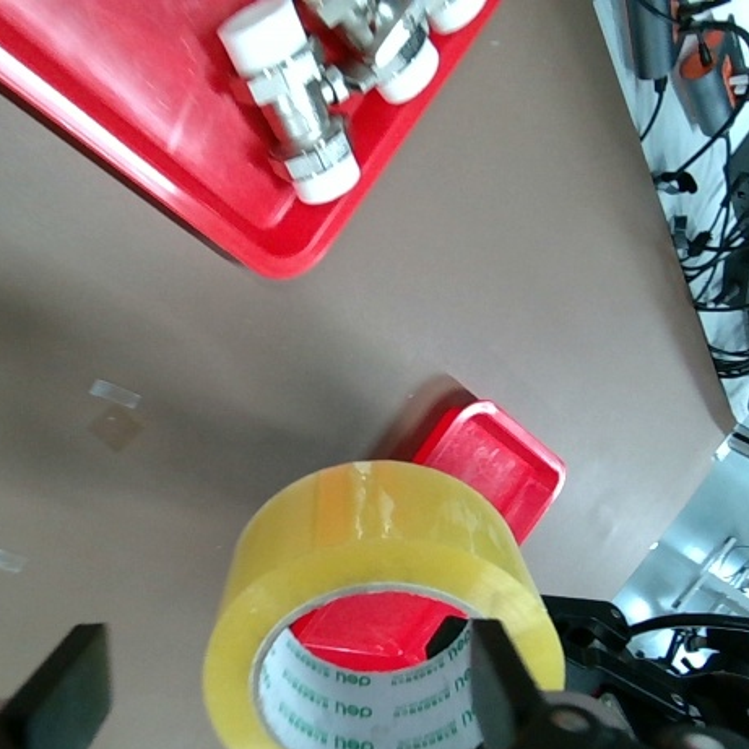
lateral move to align with the tape @ 382,527 (inches; use signs: + is left) = -1.1
Wrist camera up/down from the gripper axis toward the tape @ 382,527 = up
jaw alignment to the red tray @ 129,77 (inches; use signs: + is left and down) = (+3.7, -8.4)
